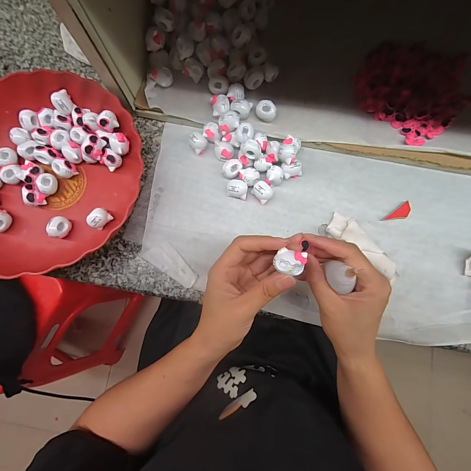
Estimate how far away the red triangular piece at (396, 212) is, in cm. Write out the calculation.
Endpoints: (382, 221), (407, 200)
Actual size ≈ 4.0 cm
Size in the image = √((407 − 382)² + (221 − 200)²) = 33 px
Focal length ≈ 250 px
Distance = focal length × actual size / size in the image = 250 × 4.0 / 33 = 30.3 cm
